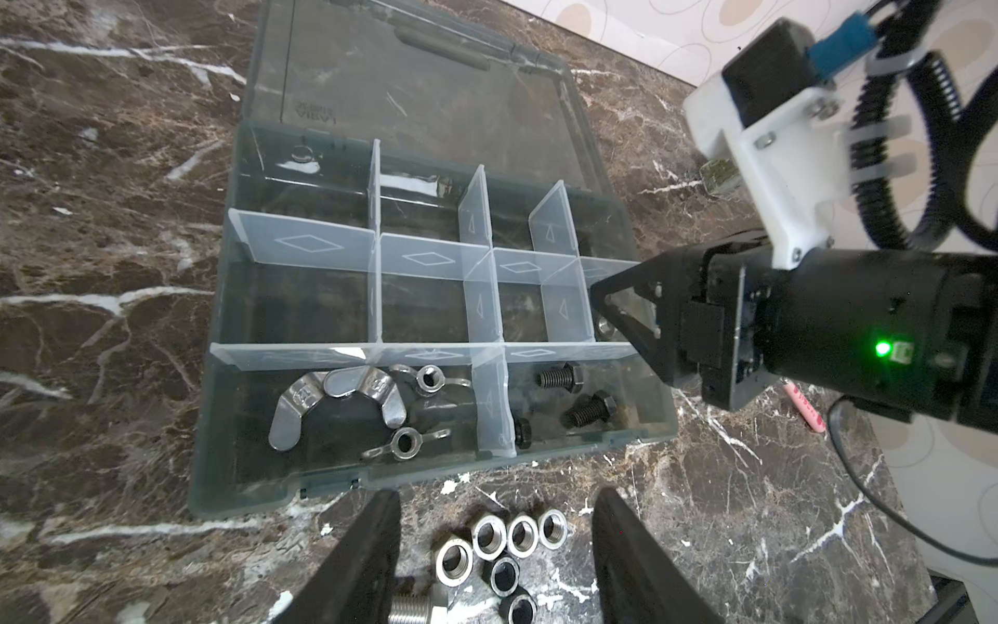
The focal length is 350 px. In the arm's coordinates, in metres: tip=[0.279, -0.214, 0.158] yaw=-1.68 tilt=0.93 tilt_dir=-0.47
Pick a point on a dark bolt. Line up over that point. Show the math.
Dark bolt: pixel (566, 375)
Going straight down, the gripper lands at: (391, 485)
Gap right in the image ≈ 0.124 m
Gap up in the image ≈ 0.071 m
Image right, in the arm's axes = (cos(yaw), sin(yaw)) = (cos(-1.68), sin(-1.68)) = (-0.109, -0.994)
Image up, in the arm's axes = (-sin(yaw), cos(yaw)) = (0.994, -0.109)
Move = gap right × image right + gap up × image up = 0.124 × (-0.109, -0.994) + 0.071 × (0.994, -0.109) = (0.057, -0.131) m
New position = tip + move = (0.279, -0.214) + (0.057, -0.131) = (0.336, -0.345) m
Distance to move = √(0.057² + (-0.131)²) = 0.143 m
Lined up before the move (within 0.02 m)? 0.143 ≥ 0.02, so no
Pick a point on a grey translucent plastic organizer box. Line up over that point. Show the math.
Grey translucent plastic organizer box: pixel (396, 254)
Going straight down, the gripper lands at: (391, 485)
Gap right in the image ≈ -0.016 m
Gap up in the image ≈ 0.130 m
Image right, in the arm's axes = (cos(yaw), sin(yaw)) = (cos(-1.68), sin(-1.68)) = (-0.109, -0.994)
Image up, in the arm's axes = (-sin(yaw), cos(yaw)) = (0.994, -0.109)
Move = gap right × image right + gap up × image up = -0.016 × (-0.109, -0.994) + 0.130 × (0.994, -0.109) = (0.131, 0.002) m
New position = tip + move = (0.279, -0.214) + (0.131, 0.002) = (0.410, -0.212) m
Distance to move = √(0.131² + 0.002²) = 0.131 m
Lined up before the move (within 0.02 m)? 0.131 ≥ 0.02, so no
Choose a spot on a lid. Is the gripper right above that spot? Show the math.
Lid: pixel (369, 70)
Going straight down, the gripper lands at: (391, 485)
Gap right in the image ≈ -0.051 m
Gap up in the image ≈ 0.313 m
Image right, in the arm's axes = (cos(yaw), sin(yaw)) = (cos(-1.68), sin(-1.68)) = (-0.109, -0.994)
Image up, in the arm's axes = (-sin(yaw), cos(yaw)) = (0.994, -0.109)
Move = gap right × image right + gap up × image up = -0.051 × (-0.109, -0.994) + 0.313 × (0.994, -0.109) = (0.317, 0.017) m
New position = tip + move = (0.279, -0.214) + (0.317, 0.017) = (0.596, -0.197) m
Distance to move = √(0.317² + 0.017²) = 0.317 m
Lined up (within 0.02 m)? 0.317 ≥ 0.02, so no
